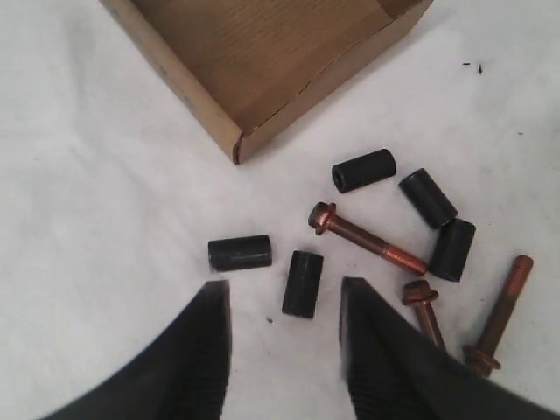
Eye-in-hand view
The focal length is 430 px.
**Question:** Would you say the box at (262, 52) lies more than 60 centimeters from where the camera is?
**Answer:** No

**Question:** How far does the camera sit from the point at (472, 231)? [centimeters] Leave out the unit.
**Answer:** 25

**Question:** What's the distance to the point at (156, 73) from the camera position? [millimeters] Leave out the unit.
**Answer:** 252

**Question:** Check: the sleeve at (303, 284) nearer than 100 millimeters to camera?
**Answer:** No

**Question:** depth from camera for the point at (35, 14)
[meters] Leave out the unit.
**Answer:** 0.25

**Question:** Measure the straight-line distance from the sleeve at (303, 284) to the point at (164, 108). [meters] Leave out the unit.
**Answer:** 0.13

